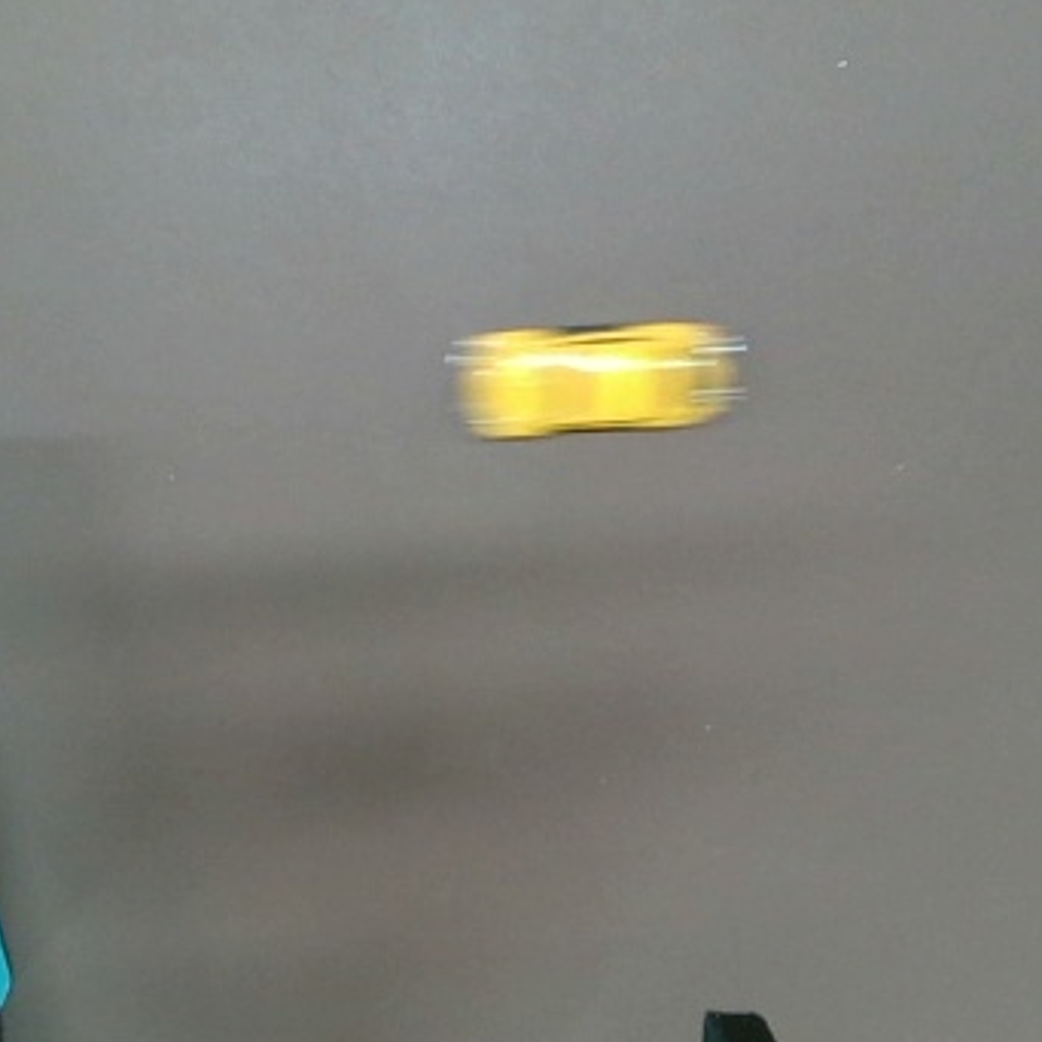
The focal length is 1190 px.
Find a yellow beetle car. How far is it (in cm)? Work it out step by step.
Pixel: (568, 379)
Opposite edges: (460, 387), (740, 369)
Span in the image = √((740 - 460)² + (387 - 369)²) = 281 px
Actual span ≈ 12.9 cm
Distance from the camera = focal length × actual span / span in the image = 1190 × 12.9 / 281 = 54.6 cm
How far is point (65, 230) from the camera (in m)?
0.53
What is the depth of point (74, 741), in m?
0.59
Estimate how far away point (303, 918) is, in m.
0.62
